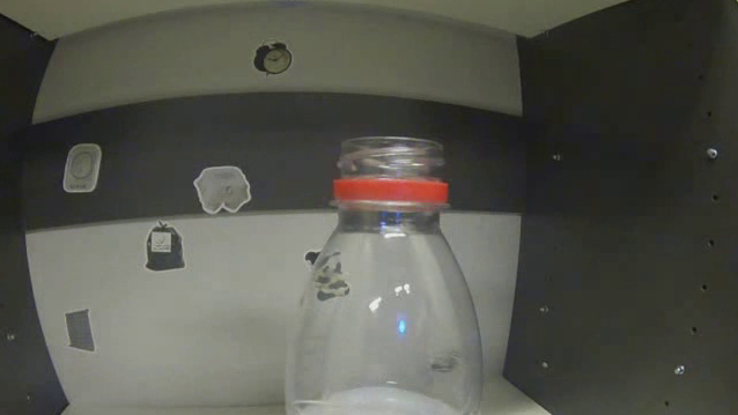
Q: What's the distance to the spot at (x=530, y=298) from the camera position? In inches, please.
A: 13.1 inches
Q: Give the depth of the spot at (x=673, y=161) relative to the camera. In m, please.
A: 0.185 meters
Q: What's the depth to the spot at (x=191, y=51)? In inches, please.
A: 11.5 inches
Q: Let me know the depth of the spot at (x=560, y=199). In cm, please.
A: 30.2 centimeters
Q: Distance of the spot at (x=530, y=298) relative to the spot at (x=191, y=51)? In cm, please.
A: 42.6 centimeters
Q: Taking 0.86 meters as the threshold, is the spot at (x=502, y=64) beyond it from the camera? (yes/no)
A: No
